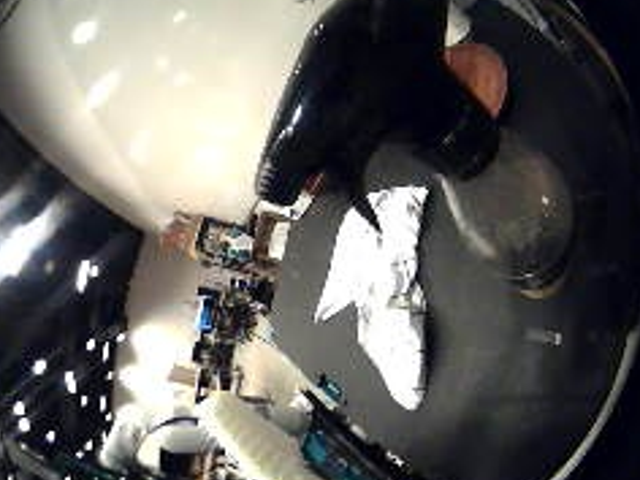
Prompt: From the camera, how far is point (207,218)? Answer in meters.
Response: 2.256 meters

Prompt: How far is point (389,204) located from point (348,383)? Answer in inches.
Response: 14.2 inches

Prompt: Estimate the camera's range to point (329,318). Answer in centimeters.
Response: 52.2 centimeters

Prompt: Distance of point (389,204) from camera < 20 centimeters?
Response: Nope

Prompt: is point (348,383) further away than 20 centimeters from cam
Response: Yep

